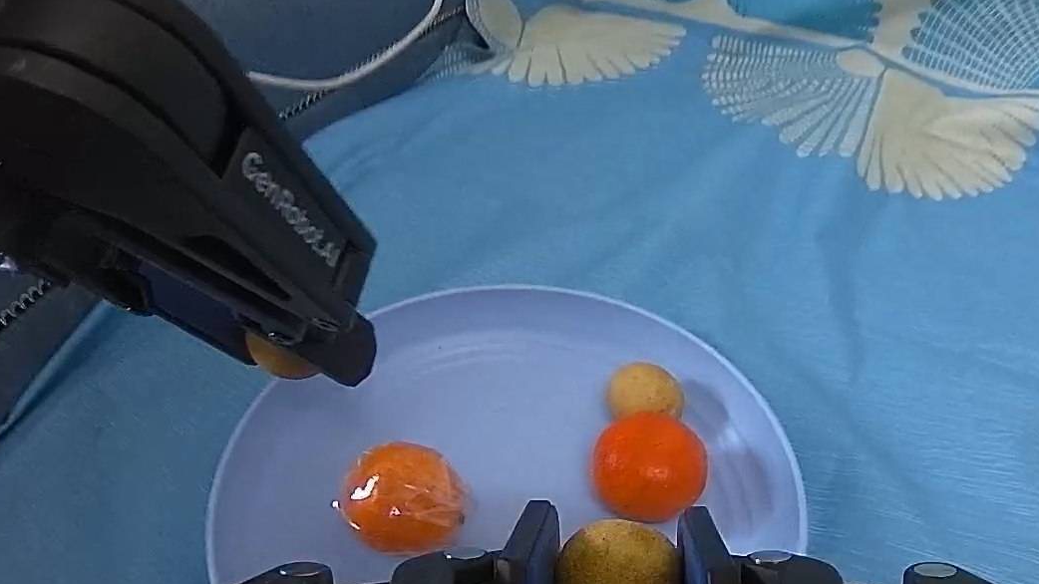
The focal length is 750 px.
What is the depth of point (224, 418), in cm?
27.1
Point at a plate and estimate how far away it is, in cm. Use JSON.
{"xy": [497, 378], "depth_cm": 28.7}
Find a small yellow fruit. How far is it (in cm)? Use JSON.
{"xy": [640, 387], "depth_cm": 27.0}
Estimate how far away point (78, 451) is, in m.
0.249
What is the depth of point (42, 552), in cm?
21.6
